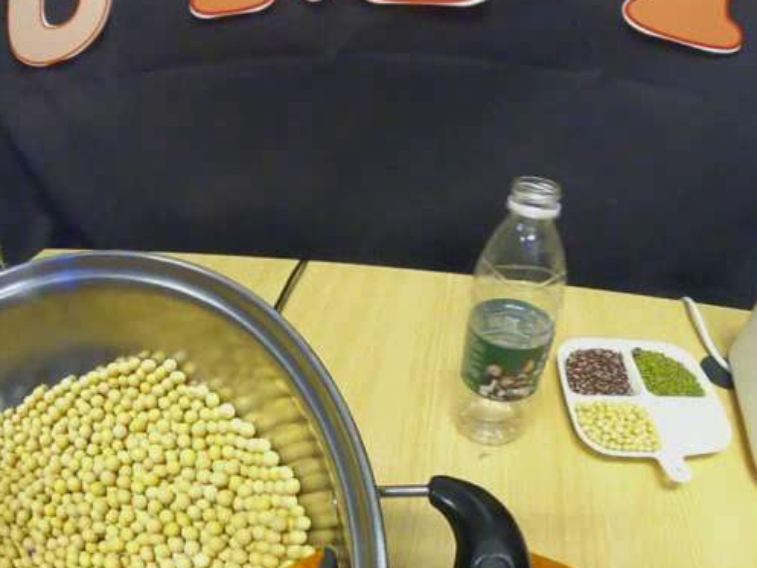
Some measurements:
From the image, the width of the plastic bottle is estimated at 4.5 centimetres.
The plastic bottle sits 22.5 centimetres from the camera.
